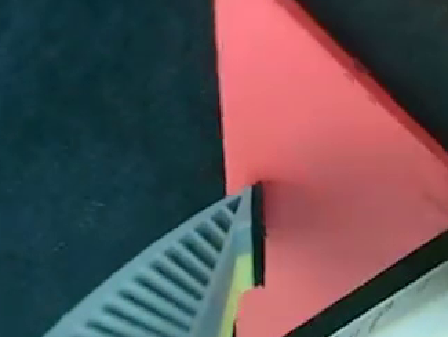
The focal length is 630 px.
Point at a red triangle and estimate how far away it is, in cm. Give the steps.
Location: (310, 145)
Endpoints: (223, 149), (428, 134)
Span in the image = sqrt((428 - 223)^2 + (149 - 134)^2) = 206 px
Physical span: about 3.9 cm
Depth = focal length * physical span / span in the image = 630 * 3.9 / 206 = 11.9 cm
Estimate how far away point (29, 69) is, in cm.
11.9
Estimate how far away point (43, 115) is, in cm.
12.3
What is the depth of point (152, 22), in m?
0.112
